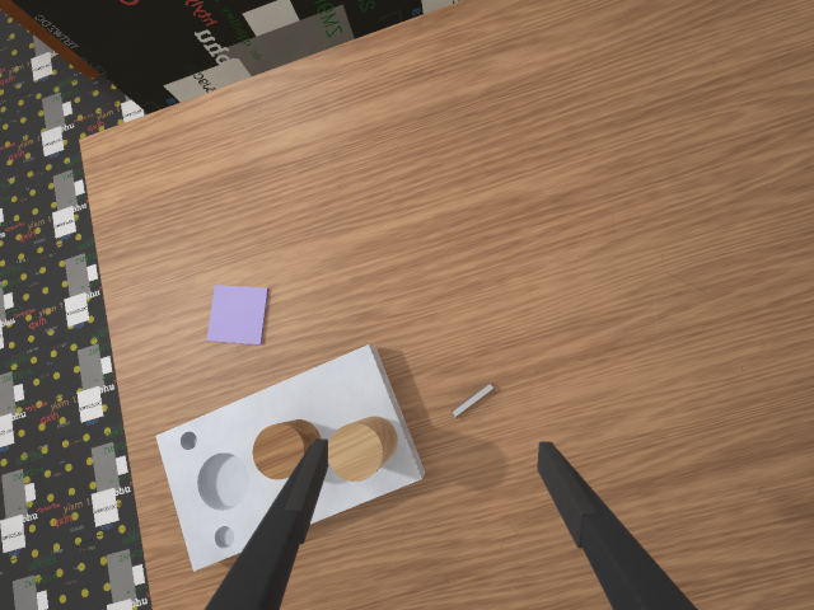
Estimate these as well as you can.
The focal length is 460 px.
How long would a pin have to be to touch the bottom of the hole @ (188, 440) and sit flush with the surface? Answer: roughly 0.010 m
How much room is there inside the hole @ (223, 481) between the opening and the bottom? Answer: roughly 0.014 m
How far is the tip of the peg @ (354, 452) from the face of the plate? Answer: roughly 0.064 m
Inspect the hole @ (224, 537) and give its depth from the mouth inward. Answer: roughly 0.007 m
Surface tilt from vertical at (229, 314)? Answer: roughly 90 deg
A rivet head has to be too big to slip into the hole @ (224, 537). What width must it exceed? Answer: roughly 0.017 m
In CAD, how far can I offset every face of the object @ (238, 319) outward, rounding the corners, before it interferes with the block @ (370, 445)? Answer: roughly 0.043 m
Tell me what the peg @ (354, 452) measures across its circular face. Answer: roughly 0.038 m
